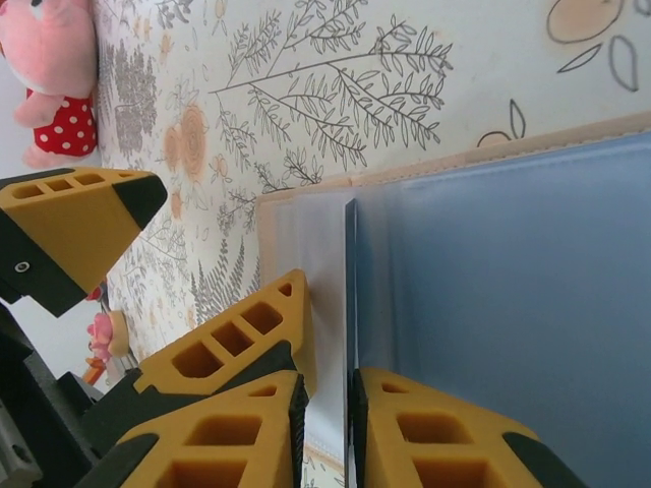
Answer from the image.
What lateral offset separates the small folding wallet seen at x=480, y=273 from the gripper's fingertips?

right: 4 cm

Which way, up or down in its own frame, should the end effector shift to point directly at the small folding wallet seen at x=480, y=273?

up

